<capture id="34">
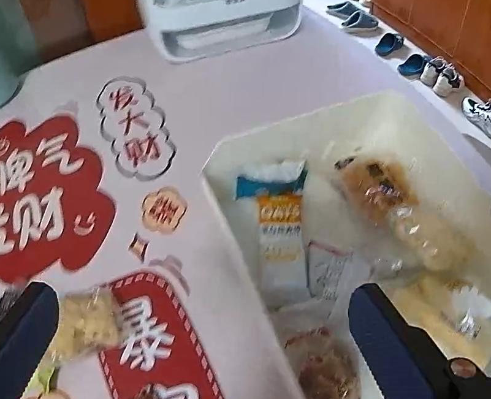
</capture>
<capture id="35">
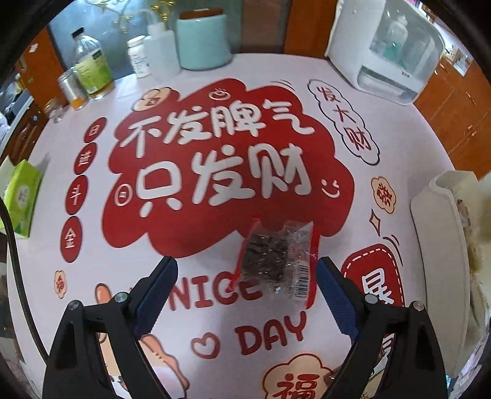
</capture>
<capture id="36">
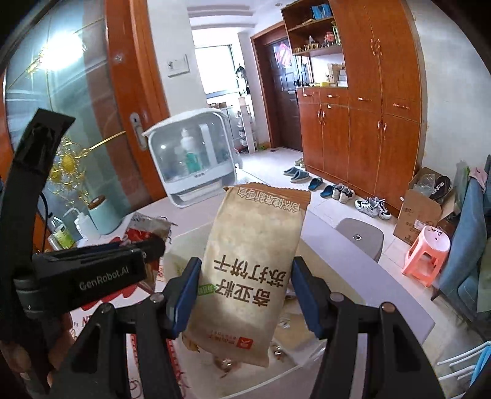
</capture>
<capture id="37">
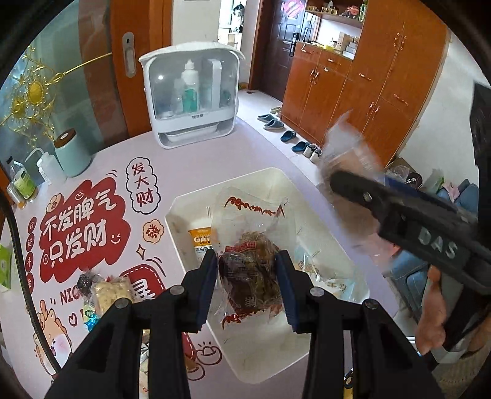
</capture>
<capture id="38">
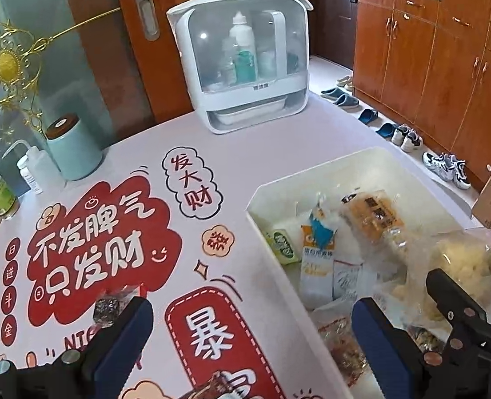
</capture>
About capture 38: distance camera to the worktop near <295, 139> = 0.552 m
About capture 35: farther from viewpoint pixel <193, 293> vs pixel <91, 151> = Pixel <91, 151>
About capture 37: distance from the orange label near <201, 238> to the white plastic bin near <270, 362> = 0.259 m
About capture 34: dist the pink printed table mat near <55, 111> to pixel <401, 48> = 1.875 m
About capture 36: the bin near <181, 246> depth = 0.377 m
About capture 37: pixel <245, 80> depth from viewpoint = 2.685 m
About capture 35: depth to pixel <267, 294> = 0.164 m
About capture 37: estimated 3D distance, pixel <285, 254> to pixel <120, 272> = 0.343 m
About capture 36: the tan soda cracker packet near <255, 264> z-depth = 0.102 m
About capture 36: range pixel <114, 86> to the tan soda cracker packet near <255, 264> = 0.789 m
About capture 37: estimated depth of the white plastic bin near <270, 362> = 0.231 m
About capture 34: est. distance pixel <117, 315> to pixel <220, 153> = 0.181 m
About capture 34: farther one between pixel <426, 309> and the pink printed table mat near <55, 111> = The pink printed table mat near <55, 111>
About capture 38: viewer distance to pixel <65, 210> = 0.495 m
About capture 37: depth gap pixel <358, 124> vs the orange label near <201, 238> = 0.957 m
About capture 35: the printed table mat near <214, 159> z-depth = 0.217 m
